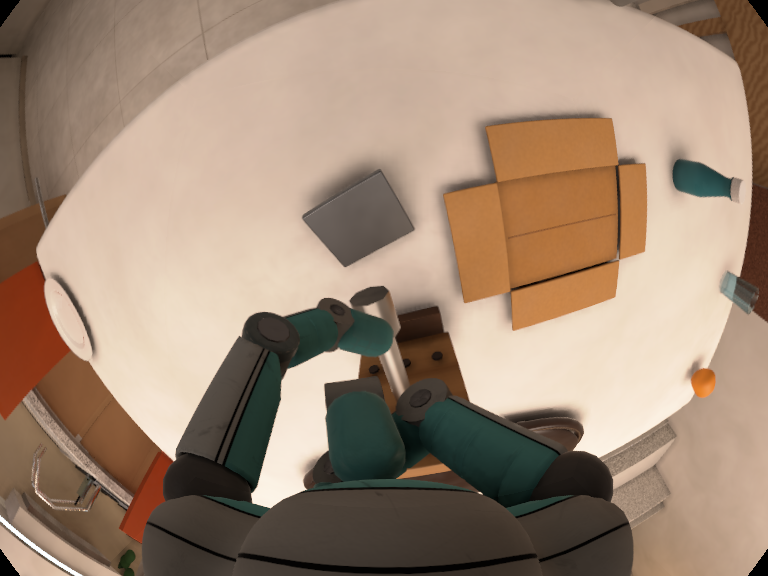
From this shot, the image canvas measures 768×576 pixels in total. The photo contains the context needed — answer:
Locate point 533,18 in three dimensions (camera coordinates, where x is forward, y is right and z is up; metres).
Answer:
(0.180, 0.173, 0.312)

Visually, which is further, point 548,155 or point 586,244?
point 586,244

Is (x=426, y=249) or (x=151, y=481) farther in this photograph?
(x=151, y=481)

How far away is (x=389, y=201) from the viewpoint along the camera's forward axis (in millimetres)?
263

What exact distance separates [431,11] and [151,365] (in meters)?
0.722

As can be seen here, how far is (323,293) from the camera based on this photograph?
335mm

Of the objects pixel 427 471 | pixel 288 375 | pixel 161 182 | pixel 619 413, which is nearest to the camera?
pixel 427 471

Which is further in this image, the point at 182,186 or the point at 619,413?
the point at 619,413

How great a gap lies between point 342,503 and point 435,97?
0.311 metres

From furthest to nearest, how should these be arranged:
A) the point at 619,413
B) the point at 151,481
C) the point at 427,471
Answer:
the point at 151,481, the point at 619,413, the point at 427,471

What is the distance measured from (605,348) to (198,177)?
0.669m

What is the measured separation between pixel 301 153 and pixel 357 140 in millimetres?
61

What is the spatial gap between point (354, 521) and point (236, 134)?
0.343 m

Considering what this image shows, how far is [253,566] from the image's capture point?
0.017m

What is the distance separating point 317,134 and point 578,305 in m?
0.387

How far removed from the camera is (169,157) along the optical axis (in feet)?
0.838

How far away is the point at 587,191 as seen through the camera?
0.260 metres

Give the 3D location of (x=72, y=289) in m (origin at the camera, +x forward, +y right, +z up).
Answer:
(0.342, -0.696, -0.003)

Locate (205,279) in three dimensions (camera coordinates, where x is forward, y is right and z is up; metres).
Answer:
(0.329, -0.244, 0.012)

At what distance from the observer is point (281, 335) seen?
96 millimetres

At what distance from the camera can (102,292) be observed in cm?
34.2

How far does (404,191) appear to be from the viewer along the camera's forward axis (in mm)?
282

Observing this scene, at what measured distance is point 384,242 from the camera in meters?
0.297
